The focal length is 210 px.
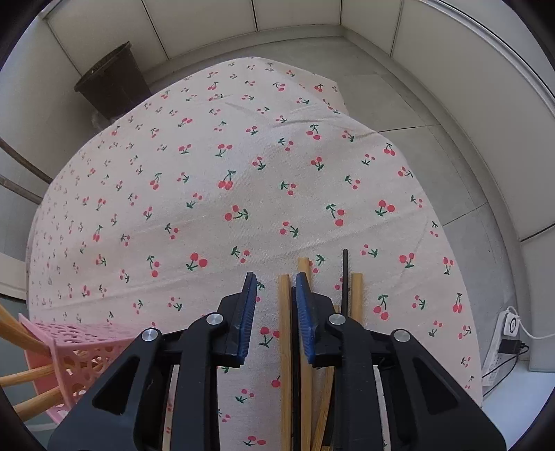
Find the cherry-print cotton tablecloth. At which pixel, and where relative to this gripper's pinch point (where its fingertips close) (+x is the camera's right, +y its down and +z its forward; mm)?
[243, 194], offset (-26, -59, 29)

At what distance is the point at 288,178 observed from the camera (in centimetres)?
16.4

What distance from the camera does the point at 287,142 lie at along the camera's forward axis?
0.559 feet

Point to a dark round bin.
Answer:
[111, 83]

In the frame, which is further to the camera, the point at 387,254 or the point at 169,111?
the point at 169,111

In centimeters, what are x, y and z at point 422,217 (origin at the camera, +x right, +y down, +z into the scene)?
(12.0, -0.7, 14.8)

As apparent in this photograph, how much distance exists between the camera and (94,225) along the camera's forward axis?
0.544 feet

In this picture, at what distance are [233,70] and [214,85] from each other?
0.037 m

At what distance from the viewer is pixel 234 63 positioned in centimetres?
22.9

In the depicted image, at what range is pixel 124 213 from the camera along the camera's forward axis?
0.166 m

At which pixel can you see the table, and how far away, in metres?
[194,167], 0.172 metres

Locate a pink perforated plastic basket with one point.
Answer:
(80, 350)

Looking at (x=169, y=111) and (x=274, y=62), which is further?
(x=274, y=62)

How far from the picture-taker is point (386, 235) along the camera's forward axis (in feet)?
0.480

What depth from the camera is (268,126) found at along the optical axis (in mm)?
179

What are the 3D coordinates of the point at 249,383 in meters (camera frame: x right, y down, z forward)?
(-0.020, 0.111, 0.120)

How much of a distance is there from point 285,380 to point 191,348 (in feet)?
0.295

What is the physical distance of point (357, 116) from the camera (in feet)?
1.705

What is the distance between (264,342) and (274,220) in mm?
88

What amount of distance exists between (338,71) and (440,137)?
421mm

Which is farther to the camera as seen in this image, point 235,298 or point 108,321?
point 108,321
